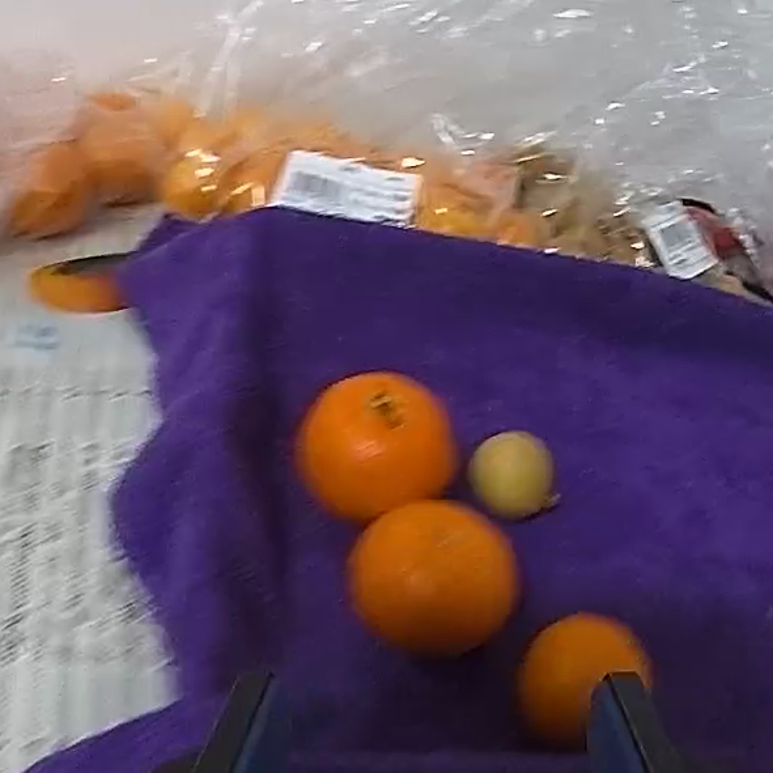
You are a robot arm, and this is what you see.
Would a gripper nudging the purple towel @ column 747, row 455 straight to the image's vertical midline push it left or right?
Left
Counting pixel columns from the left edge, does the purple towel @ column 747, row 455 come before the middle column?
No
